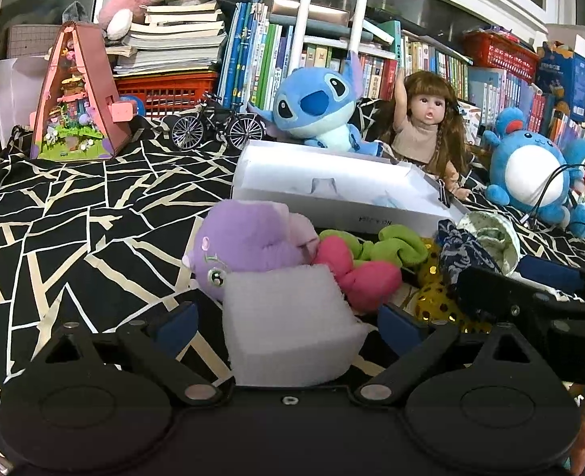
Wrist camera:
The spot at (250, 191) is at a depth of 11in.
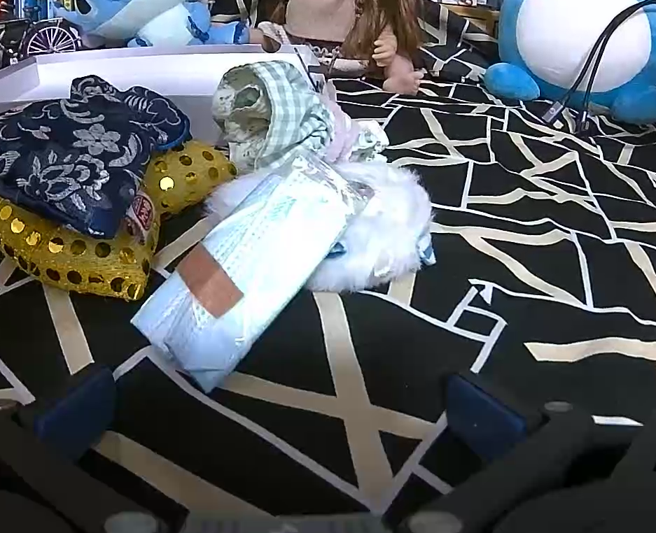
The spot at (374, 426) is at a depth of 6in.
